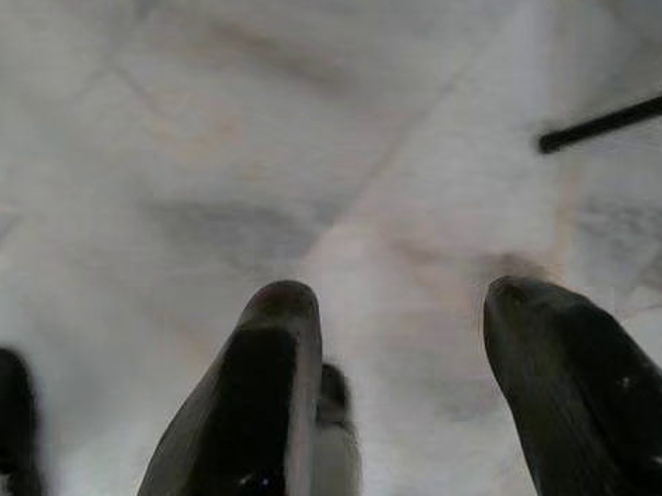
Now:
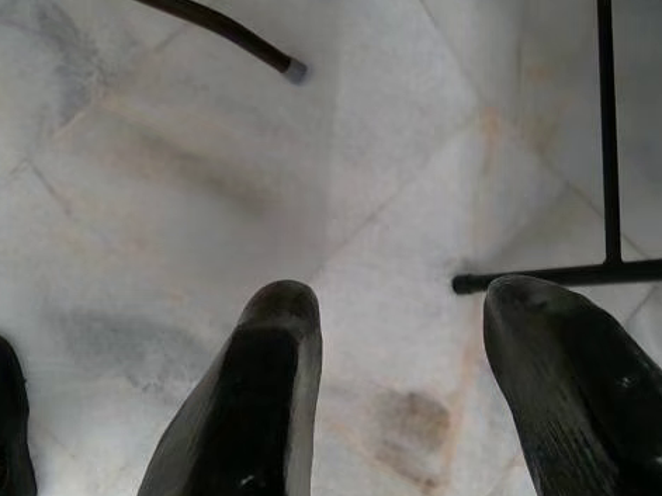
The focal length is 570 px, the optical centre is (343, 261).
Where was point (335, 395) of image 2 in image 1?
[432, 262]
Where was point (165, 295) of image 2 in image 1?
[255, 179]
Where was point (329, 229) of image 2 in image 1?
[408, 102]
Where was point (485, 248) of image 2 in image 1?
[566, 107]
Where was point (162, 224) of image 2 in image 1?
[244, 110]
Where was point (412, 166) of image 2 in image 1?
[484, 33]
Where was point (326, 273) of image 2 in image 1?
[408, 145]
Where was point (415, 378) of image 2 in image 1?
[509, 241]
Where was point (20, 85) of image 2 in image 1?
out of view
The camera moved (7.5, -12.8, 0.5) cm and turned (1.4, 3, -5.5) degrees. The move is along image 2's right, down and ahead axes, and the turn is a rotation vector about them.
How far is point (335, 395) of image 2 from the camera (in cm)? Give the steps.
Match in image 1: (432, 262)
Lens distortion: small
With the camera's turn undone = (432, 262) rotated by (-1.4, -3, 5.5) degrees = (401, 283)
Disparity in y = 283 - 395 = -112 px
Pixels from centre = 283 - 261 = 22 px
Depth = (focal length * move down - pixels from centre * move ahead) / disparity = (570 * (-12.8) - 22 * 0.5) / (-112) = (-7296 - 11) / (-112) = -7307 / (-112) = 65.2 cm
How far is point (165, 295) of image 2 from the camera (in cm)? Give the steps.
Match in image 1: (255, 179)
Lens distortion: small
With the camera's turn undone = (255, 179) rotated by (-1.4, -3, 5.5) degrees = (232, 183)
Disparity in y = 183 - 295 = -112 px
Pixels from centre = 183 - 261 = -78 px
Depth = (focal length * move down - pixels from centre * move ahead) / disparity = (570 * (-12.8) - (-78) * 0.5) / (-112) = (-7296 - (-39)) / (-112) = -7257 / (-112) = 64.8 cm
